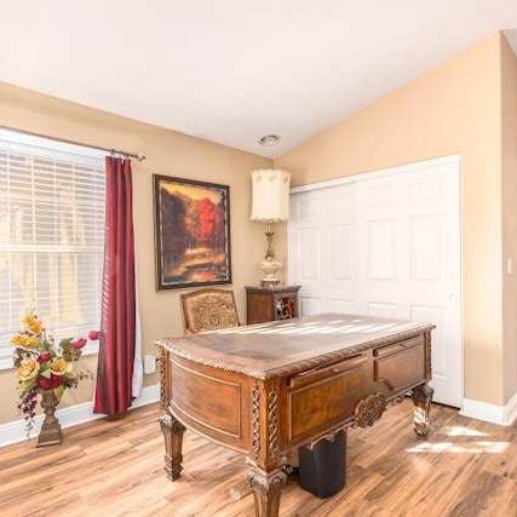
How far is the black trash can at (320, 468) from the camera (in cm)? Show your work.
Edge pixels: (323, 439), (322, 498)
Actual size ≈ 31.8 cm
Size in pixels = √((323 - 322)² + (498 - 439)²) = 59 px
Focal length ≈ 370 px
Distance = focal length · actual size / size in pixels = 370 · 31.8 / 59 = 199.4 cm
